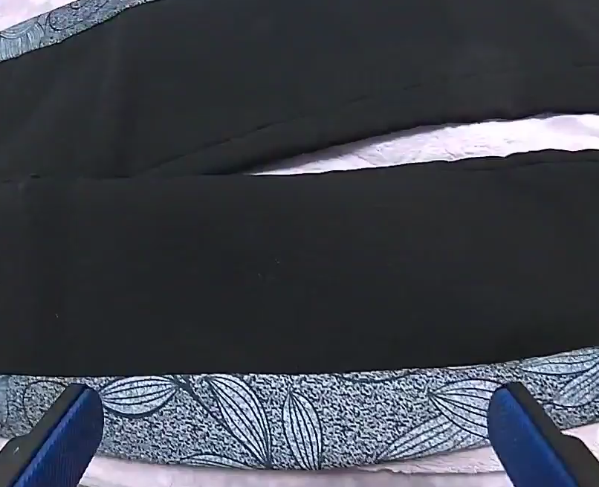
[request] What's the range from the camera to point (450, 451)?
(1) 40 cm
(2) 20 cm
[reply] (2)
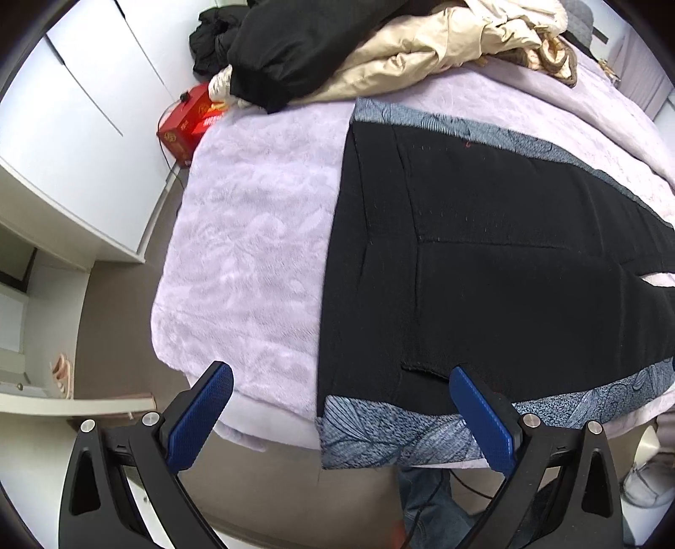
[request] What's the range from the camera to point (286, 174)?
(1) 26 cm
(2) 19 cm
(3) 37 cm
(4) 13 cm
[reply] (1)
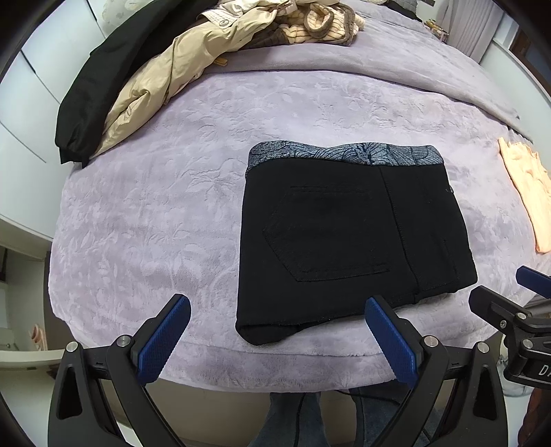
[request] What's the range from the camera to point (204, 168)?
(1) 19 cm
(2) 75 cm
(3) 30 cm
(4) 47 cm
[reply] (3)
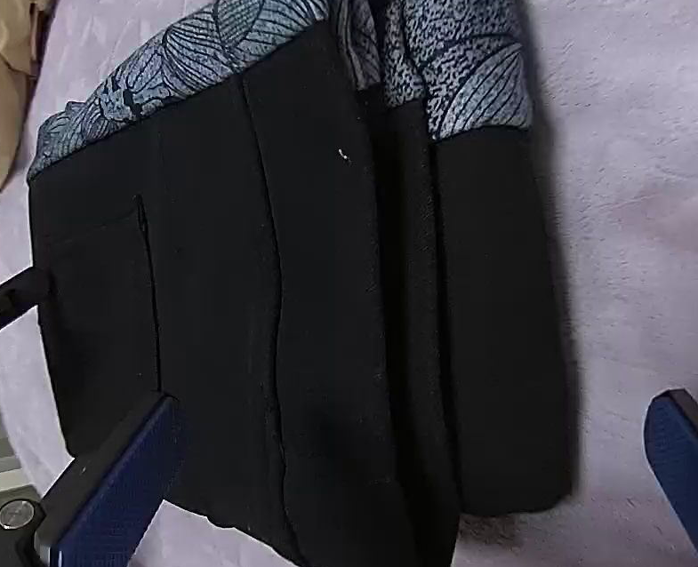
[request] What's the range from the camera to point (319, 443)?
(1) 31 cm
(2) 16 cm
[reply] (2)
